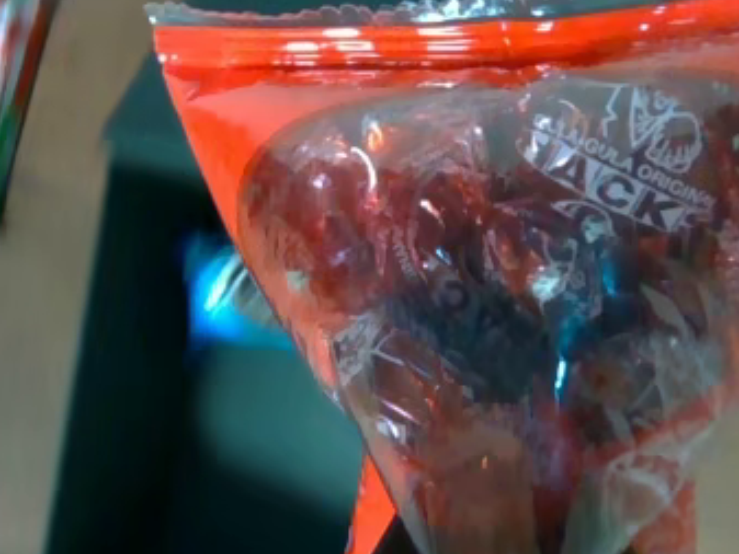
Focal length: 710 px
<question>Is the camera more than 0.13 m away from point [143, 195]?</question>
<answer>yes</answer>
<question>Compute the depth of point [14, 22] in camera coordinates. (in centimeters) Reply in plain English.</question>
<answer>The camera sees point [14, 22] at a depth of 39 cm.</answer>
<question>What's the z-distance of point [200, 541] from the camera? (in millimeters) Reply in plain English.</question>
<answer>Point [200, 541] appears at a camera distance of 364 mm.</answer>
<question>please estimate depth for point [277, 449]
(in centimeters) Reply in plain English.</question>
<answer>The depth of point [277, 449] is 35 cm.</answer>
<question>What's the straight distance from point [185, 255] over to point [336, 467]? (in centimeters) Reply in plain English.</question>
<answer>The real-world distance between point [185, 255] and point [336, 467] is approximately 12 cm.</answer>
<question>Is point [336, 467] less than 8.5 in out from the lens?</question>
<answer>no</answer>
